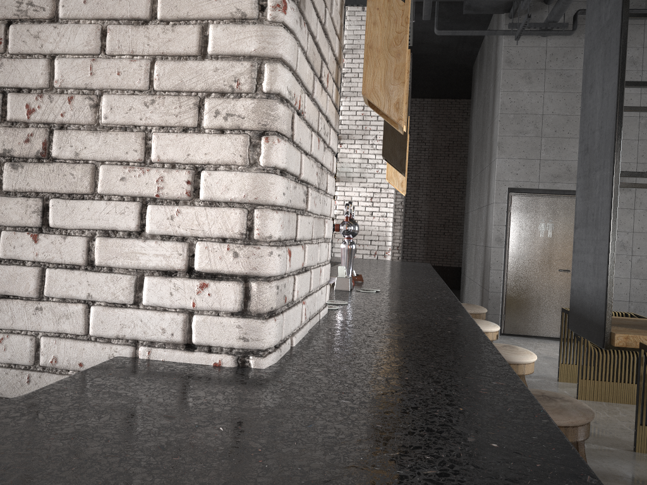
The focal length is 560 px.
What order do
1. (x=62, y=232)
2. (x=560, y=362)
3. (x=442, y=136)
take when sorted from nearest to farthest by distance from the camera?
(x=62, y=232)
(x=560, y=362)
(x=442, y=136)

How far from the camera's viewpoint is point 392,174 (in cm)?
359

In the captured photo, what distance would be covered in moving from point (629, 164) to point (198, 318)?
7917 mm

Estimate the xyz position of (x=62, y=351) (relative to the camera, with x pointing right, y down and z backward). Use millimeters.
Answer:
(-512, 236, -1097)

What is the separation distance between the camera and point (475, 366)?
116 cm

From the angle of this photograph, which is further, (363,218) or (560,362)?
(363,218)

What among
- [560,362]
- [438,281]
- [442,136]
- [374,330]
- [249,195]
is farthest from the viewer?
[442,136]

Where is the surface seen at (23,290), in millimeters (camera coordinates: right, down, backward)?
(-595, 118, -1109)

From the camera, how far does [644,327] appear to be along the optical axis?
418cm

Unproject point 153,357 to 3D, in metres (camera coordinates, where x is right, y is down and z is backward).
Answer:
(-0.32, 0.24, -1.07)

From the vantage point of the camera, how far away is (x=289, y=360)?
3.69 feet

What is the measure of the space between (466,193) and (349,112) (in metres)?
4.55

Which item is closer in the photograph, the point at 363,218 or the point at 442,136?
the point at 363,218

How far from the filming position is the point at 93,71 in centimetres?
109

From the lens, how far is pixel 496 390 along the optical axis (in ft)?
3.23

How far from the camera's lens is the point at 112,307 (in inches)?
42.7

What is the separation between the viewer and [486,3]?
24.6 ft

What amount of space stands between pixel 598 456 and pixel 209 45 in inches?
144

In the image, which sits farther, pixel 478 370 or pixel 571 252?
pixel 571 252

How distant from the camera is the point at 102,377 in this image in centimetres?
93

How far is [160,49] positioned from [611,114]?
3758 millimetres

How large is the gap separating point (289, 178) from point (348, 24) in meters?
7.54

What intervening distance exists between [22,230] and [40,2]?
0.45m
